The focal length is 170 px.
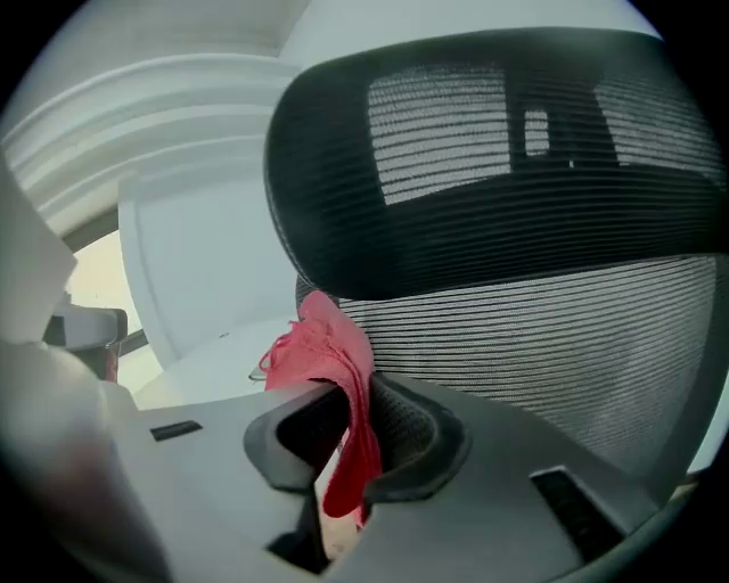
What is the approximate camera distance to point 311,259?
0.07 metres

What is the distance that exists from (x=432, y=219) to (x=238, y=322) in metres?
1.08

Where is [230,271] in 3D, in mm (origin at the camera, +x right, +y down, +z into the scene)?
(-750, -98, 818)

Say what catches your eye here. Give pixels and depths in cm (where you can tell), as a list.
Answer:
- cloth (330,353): 10.8 cm
- backrest (535,329)

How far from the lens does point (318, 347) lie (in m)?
0.11

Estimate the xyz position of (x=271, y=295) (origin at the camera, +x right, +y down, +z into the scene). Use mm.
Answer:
(-554, 38, 951)

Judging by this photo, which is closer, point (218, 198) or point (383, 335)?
point (383, 335)

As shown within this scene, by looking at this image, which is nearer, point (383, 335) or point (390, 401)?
point (390, 401)

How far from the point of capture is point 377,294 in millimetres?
98

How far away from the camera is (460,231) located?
6.7cm

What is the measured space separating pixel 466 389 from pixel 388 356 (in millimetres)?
65

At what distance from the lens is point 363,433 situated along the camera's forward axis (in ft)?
0.30

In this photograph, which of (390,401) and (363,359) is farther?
(363,359)

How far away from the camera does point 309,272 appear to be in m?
0.08

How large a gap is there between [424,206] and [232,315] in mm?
1081

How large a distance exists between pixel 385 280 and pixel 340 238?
0.03m

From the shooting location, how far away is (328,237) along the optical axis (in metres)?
0.07

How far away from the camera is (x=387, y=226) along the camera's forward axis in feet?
0.23
